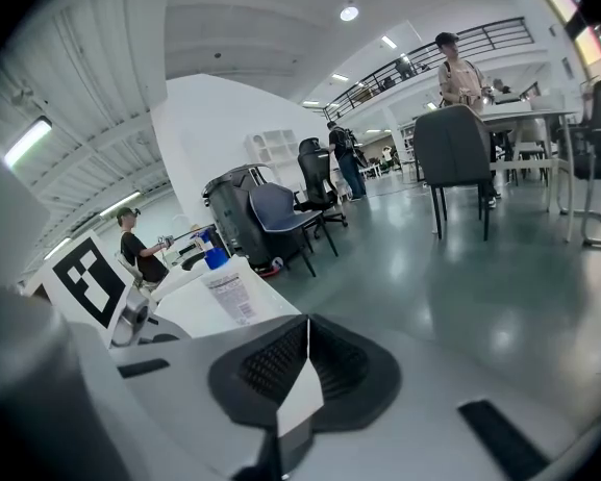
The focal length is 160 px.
The real-world distance between point (327, 203) and point (312, 285) is approximately 1.02 metres.
The 3D distance between point (327, 235) and point (200, 145) comes to 2.29 metres.
The z-distance from the camera to point (327, 235) is 1.23 metres.
In the comparison between point (403, 222) and point (312, 285), the closer to the camera is point (312, 285).
The camera sees point (200, 145) at a depth of 1.91 metres.
